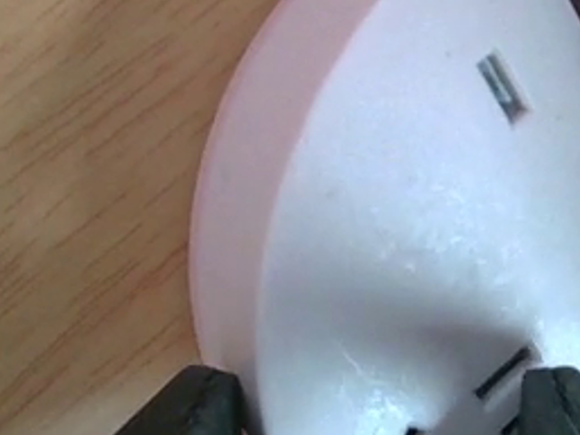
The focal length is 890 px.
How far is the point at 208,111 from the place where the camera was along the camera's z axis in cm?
10.8

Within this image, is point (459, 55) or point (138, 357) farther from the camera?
point (138, 357)

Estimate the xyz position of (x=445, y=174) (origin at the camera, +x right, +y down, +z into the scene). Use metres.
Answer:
(0.016, -0.004, 0.089)

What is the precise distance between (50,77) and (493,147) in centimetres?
5.0

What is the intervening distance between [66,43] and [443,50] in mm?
43

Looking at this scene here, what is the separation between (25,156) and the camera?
0.102 meters

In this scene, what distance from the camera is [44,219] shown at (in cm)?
10.4

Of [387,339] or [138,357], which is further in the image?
[138,357]

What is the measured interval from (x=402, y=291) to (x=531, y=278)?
0.015 meters

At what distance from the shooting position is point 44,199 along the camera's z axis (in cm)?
10.4

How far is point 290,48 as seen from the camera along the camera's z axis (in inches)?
3.70

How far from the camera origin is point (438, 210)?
0.090 meters

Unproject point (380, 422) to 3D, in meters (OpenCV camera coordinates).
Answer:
(0.010, 0.021, 0.094)

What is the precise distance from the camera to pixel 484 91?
0.088 meters

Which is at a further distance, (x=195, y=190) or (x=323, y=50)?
(x=195, y=190)

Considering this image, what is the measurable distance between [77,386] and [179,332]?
13 mm

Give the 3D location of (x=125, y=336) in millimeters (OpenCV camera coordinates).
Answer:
(-19, 14, 111)

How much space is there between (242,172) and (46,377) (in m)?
0.036

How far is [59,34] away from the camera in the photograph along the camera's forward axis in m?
0.100

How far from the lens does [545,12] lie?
0.287 ft
